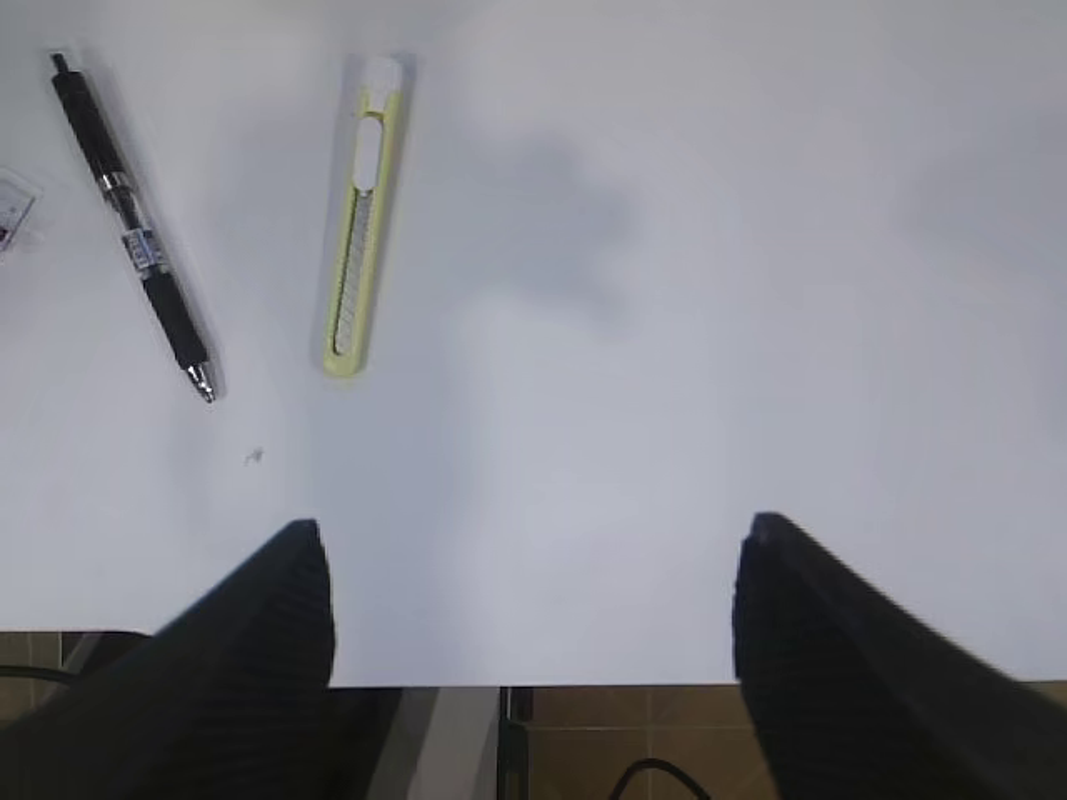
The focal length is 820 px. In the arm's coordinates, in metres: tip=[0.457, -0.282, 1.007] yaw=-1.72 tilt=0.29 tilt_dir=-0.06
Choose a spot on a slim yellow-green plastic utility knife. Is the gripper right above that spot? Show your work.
Slim yellow-green plastic utility knife: at (384, 79)
Going straight down, the gripper lands at: (531, 361)
Error right in the picture ~ -0.057 m
Error up in the picture ~ 0.111 m
Picture right, in the arm's axes = (cos(yaw), sin(yaw)) = (cos(-1.72), sin(-1.72)) = (-0.149, -0.989)
Picture up, in the arm's axes = (-sin(yaw), cos(yaw)) = (0.989, -0.149)
Move = error right * picture right + error up * picture up = -0.057 * (-0.149, -0.989) + 0.111 * (0.989, -0.149) = (0.118, 0.040) m
Target = tip + move = (0.457, -0.282) + (0.118, 0.040) = (0.575, -0.242) m
Distance to move = sqrt(0.118**2 + 0.040**2) = 0.125 m
Lined up (within 0.02 m)? 0.125 >= 0.02, so no
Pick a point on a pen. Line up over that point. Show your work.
Pen: at (84, 115)
Going straight down, the gripper lands at: (531, 361)
Error right in the picture ~ -0.172 m
Error up in the picture ~ 0.095 m
Picture right, in the arm's axes = (cos(yaw), sin(yaw)) = (cos(-1.72), sin(-1.72)) = (-0.149, -0.989)
Picture up, in the arm's axes = (-sin(yaw), cos(yaw)) = (0.989, -0.149)
Move = error right * picture right + error up * picture up = -0.172 * (-0.149, -0.989) + 0.095 * (0.989, -0.149) = (0.120, 0.156) m
Target = tip + move = (0.457, -0.282) + (0.120, 0.156) = (0.577, -0.126) m
Distance to move = sqrt(0.120**2 + 0.156**2) = 0.197 m
Lined up to begin with (within 0.02 m)? 0.197 >= 0.02, so no
